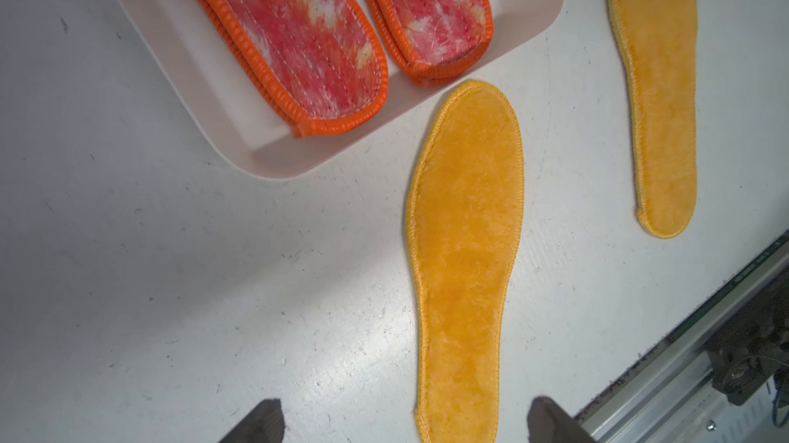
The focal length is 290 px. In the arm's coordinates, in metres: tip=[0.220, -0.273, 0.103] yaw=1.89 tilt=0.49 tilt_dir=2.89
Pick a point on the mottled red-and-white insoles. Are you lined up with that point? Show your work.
Mottled red-and-white insoles: pixel (309, 37)
Going straight down, the gripper lands at: (345, 312)
Error right in the picture ~ -0.020 m
Error up in the picture ~ 0.134 m
Picture right, in the arm's axes = (cos(yaw), sin(yaw)) = (cos(1.89), sin(1.89)) = (-0.314, 0.949)
Picture up, in the arm's axes = (-sin(yaw), cos(yaw)) = (-0.949, -0.314)
Move = error right * picture right + error up * picture up = -0.020 * (-0.314, 0.949) + 0.134 * (-0.949, -0.314) = (-0.121, -0.061) m
New position = tip + move = (0.220, -0.273) + (-0.121, -0.061) = (0.099, -0.334) m
Distance to move = sqrt((-0.121)**2 + (-0.061)**2) = 0.136 m
Lined up (within 0.02 m)? 0.136 >= 0.02, so no
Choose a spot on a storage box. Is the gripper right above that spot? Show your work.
Storage box: pixel (236, 137)
Going straight down, the gripper lands at: (345, 312)
Error right in the picture ~ -0.057 m
Error up in the picture ~ 0.095 m
Picture right, in the arm's axes = (cos(yaw), sin(yaw)) = (cos(1.89), sin(1.89)) = (-0.314, 0.949)
Picture up, in the arm's axes = (-sin(yaw), cos(yaw)) = (-0.949, -0.314)
Move = error right * picture right + error up * picture up = -0.057 * (-0.314, 0.949) + 0.095 * (-0.949, -0.314) = (-0.072, -0.084) m
New position = tip + move = (0.220, -0.273) + (-0.072, -0.084) = (0.148, -0.357) m
Distance to move = sqrt((-0.072)**2 + (-0.084)**2) = 0.111 m
Lined up (within 0.02 m)? 0.111 >= 0.02, so no
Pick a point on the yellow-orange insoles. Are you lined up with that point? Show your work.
Yellow-orange insoles: pixel (464, 275)
Going straight down, the gripper lands at: (345, 312)
Error right in the picture ~ 0.076 m
Error up in the picture ~ 0.020 m
Picture right, in the arm's axes = (cos(yaw), sin(yaw)) = (cos(1.89), sin(1.89)) = (-0.314, 0.949)
Picture up, in the arm's axes = (-sin(yaw), cos(yaw)) = (-0.949, -0.314)
Move = error right * picture right + error up * picture up = 0.076 * (-0.314, 0.949) + 0.020 * (-0.949, -0.314) = (-0.043, 0.066) m
New position = tip + move = (0.220, -0.273) + (-0.043, 0.066) = (0.177, -0.207) m
Distance to move = sqrt((-0.043)**2 + 0.066**2) = 0.079 m
Lined up (within 0.02 m)? 0.079 >= 0.02, so no
